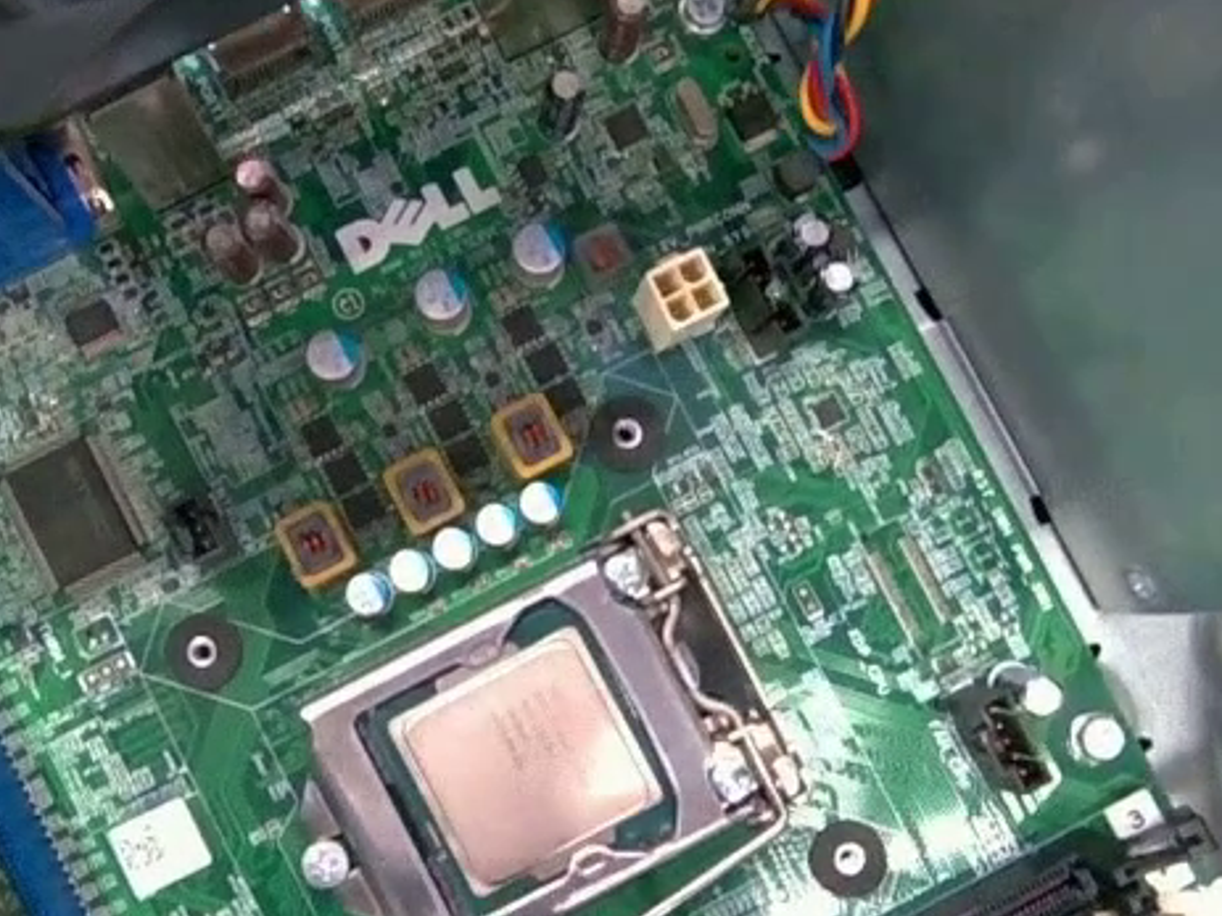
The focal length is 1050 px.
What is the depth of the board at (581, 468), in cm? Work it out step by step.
True span ~ 16.1 cm
Endpoints: (16, 770), (900, 298)
Span in the image = sqrt((900 - 16)**2 + (770 - 298)**2) = 1002 px
Depth = focal length * true span / span in the image = 1050 * 16.1 / 1002 = 16.9 cm
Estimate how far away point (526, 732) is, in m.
0.159
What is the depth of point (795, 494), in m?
0.167
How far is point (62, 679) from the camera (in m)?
0.165
